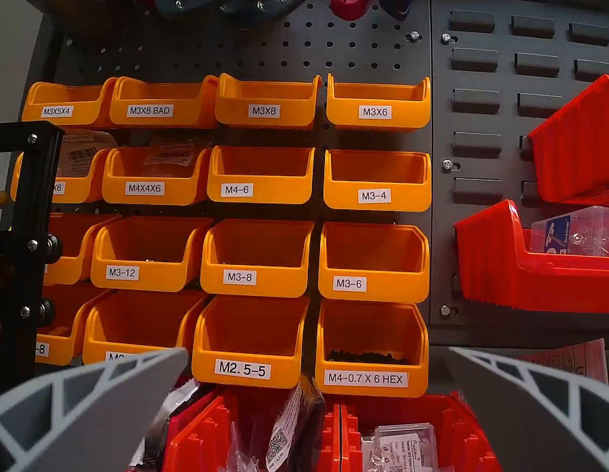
which farther the spot at (470, 48) or the spot at (506, 267) = spot at (470, 48)
proximity winner the spot at (328, 65) vs the spot at (273, 290) = spot at (273, 290)
the spot at (168, 209) z-depth (millimeters) = 415
depth reading for the spot at (38, 150) (millimeters) = 306
camera-to-spot at (352, 37) distance (millimeters) = 449
